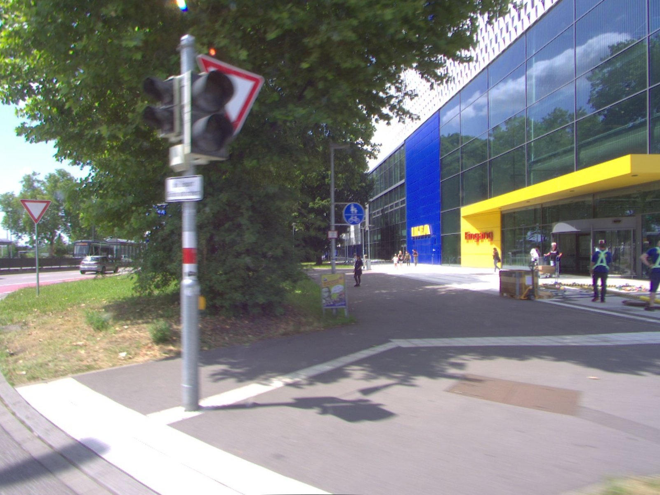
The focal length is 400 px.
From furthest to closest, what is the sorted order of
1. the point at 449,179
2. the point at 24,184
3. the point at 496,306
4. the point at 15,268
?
the point at 24,184 → the point at 449,179 → the point at 15,268 → the point at 496,306

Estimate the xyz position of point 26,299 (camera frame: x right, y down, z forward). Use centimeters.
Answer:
(-867, 143, 1112)

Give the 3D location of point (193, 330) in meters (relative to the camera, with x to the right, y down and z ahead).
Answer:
(-2.59, 1.50, 7.50)

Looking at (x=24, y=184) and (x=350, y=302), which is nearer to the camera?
(x=350, y=302)

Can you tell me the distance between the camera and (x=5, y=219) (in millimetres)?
75245

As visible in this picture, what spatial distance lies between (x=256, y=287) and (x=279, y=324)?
3.06 feet

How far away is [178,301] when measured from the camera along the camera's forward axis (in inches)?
371

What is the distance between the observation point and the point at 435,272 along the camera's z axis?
31596 mm

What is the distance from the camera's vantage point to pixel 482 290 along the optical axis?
1778cm

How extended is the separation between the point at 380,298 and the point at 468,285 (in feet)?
21.3

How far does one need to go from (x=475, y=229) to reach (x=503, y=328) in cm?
2716

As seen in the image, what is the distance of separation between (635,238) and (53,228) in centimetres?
8594

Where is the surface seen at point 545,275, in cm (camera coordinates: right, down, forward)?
(1100, 140, 2123)

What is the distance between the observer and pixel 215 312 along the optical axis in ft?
28.0

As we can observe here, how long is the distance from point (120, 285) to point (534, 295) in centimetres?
1435

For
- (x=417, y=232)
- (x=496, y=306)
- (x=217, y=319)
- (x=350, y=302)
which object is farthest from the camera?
(x=417, y=232)

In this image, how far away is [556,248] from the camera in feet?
72.5

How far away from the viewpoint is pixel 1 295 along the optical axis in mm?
13980

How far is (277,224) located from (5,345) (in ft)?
20.3

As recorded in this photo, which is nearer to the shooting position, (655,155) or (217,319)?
(217,319)

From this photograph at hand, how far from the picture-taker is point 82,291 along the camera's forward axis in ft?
42.1

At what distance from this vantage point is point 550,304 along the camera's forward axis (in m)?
13.0

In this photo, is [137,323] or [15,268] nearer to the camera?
[137,323]
